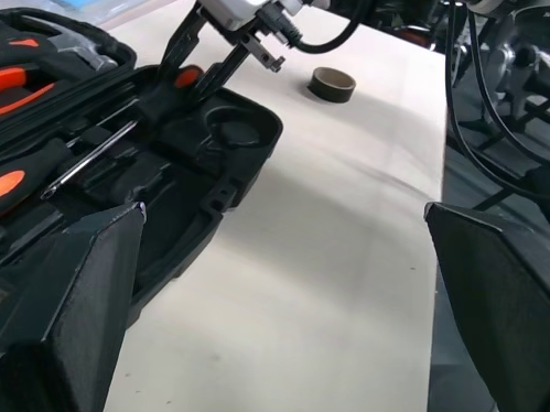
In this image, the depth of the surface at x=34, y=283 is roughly 63 millimetres.
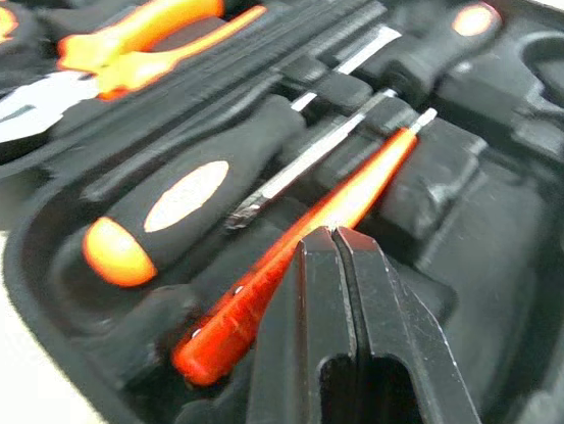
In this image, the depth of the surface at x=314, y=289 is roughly 66 millimetres.
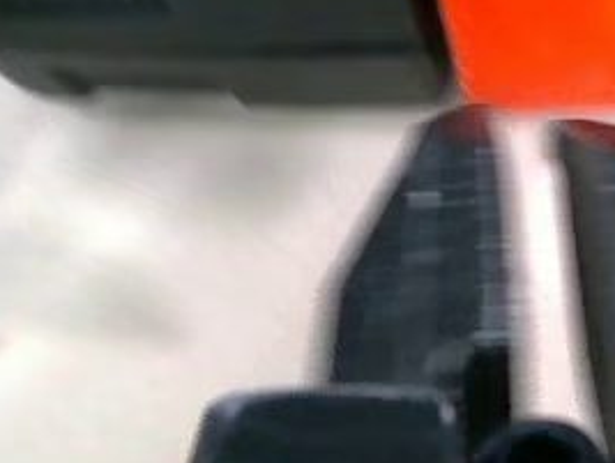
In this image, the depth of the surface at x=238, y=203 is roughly 168 millimetres.
